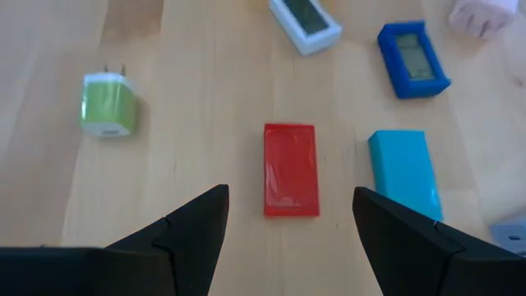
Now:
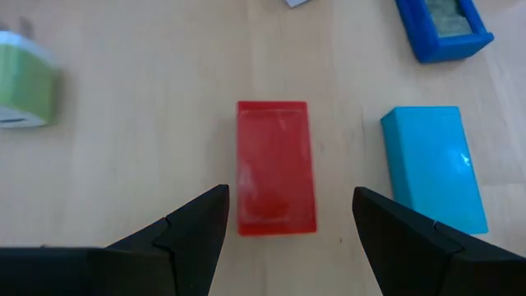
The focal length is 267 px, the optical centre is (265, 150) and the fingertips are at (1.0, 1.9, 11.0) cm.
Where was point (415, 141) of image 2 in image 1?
[391, 155]
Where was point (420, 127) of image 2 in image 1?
[395, 145]
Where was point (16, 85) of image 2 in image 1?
[118, 108]
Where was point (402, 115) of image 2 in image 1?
[382, 136]
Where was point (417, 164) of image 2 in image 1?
[393, 172]
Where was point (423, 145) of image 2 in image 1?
[397, 158]
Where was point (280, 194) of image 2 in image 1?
[294, 188]
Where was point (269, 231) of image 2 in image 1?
[285, 213]
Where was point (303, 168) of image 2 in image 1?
[310, 172]
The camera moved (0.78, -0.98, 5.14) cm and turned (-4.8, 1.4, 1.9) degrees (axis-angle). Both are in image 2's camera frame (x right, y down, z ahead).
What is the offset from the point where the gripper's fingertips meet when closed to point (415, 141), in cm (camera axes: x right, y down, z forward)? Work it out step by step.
Match in image 1: (391, 155)
Lens distortion: small
Corrected for the turn = (391, 155) rotated by (4.8, -1.4, -1.9) degrees = (383, 129)
Parallax in x = 383 - 415 = -32 px
Pixels from centre = 383 - 265 = 118 px
Depth = (focal length * move right - pixels from centre * move ahead) / parallax = (267 * 0.78 - 118 * 5.14) / (-32) = (208.26 - 606.52) / (-32) = -398.26 / (-32) = 12.4 cm
Right of the camera = (x - centre x) * depth / focal length = (415 - 265) * 12.4 / 267 = 7.0 cm
Down from the camera = (y - centre y) * depth / focal length = (141 - 150) * 12.4 / 267 = -0.4 cm
From the fingertips = (right, down, depth) - fingertips = (7.0, -0.4, 12.4) - (1.0, 1.9, 11.0) = (6.0, -2.3, 1.4) cm
Between the fingers? no
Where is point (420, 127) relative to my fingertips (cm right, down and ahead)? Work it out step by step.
Match in image 1: (395, 145)
Lens distortion: small
Corrected for the turn = (395, 145) rotated by (4.8, -1.4, -1.9) degrees = (387, 119)
Parallax in x = 387 - 420 = -33 px
Pixels from centre = 387 - 265 = 122 px
Depth = (focal length * move right - pixels from centre * move ahead) / parallax = (267 * 0.78 - 122 * 5.14) / (-33) = (208.26 - 627.08) / (-33) = -418.82 / (-33) = 12.7 cm
Right of the camera = (x - centre x) * depth / focal length = (420 - 265) * 12.7 / 267 = 7.4 cm
Down from the camera = (y - centre y) * depth / focal length = (127 - 150) * 12.7 / 267 = -1.1 cm
From the fingertips = (right, down, depth) - fingertips = (7.4, -1.1, 12.7) - (1.0, 1.9, 11.0) = (6.4, -3.0, 1.7) cm
Between the fingers? no
